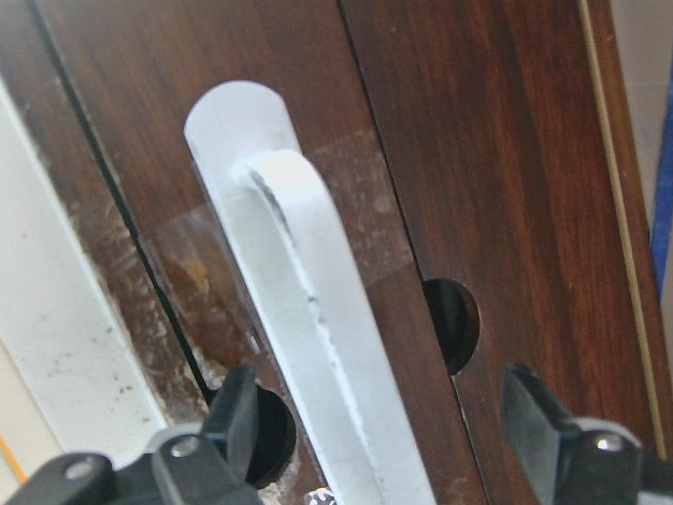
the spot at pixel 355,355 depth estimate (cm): 12.7
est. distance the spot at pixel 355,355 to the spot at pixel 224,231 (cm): 5.3
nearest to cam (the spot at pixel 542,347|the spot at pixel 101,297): spot at pixel 101,297
